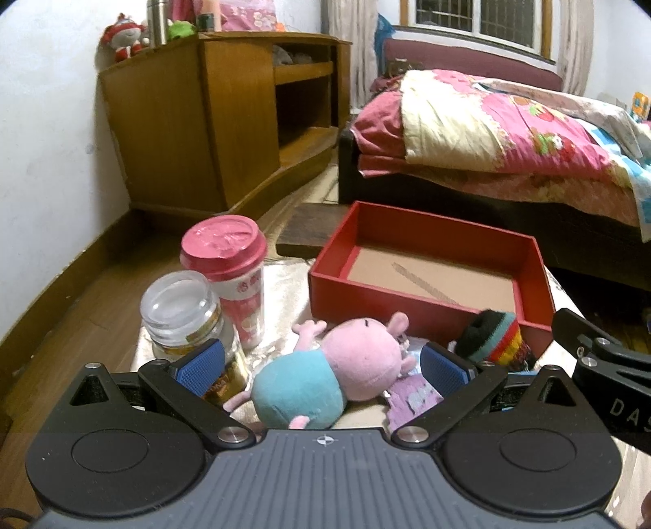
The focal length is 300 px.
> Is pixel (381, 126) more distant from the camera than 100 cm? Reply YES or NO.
NO
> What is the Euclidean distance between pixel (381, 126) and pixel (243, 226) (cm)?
39.5
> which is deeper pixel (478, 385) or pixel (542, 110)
pixel (542, 110)
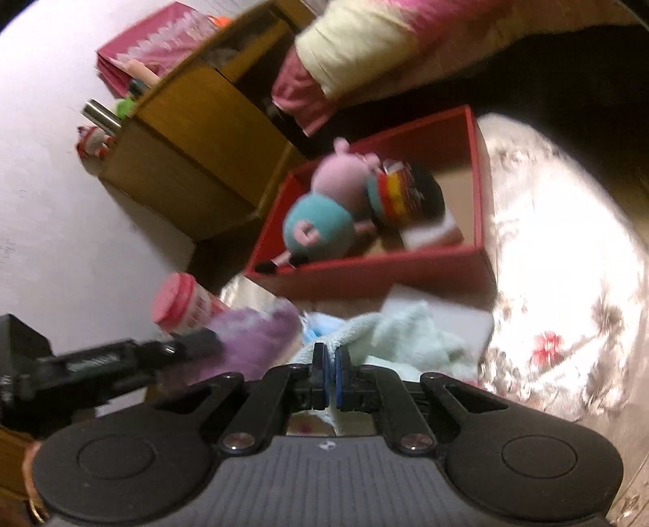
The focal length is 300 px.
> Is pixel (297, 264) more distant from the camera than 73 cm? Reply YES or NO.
NO
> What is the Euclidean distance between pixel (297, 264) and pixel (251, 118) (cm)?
81.4
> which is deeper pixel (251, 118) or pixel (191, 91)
pixel (251, 118)
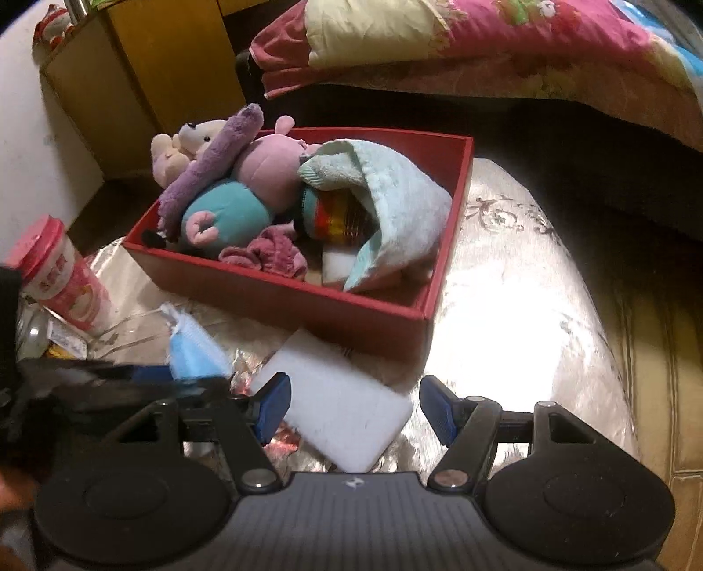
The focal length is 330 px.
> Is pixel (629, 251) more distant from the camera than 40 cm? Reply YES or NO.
YES
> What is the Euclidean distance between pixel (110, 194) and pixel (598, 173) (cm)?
133.6
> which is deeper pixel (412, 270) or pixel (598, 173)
pixel (598, 173)
